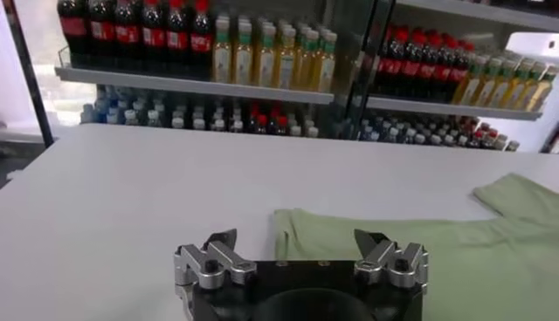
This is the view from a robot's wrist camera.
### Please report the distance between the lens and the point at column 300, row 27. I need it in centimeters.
100.2 centimeters

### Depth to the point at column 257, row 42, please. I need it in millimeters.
950 millimeters

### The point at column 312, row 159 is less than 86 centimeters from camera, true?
yes

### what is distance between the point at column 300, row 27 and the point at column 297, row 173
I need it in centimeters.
75.9 centimeters

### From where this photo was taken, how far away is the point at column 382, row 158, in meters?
0.506 meters

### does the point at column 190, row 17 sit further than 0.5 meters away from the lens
yes

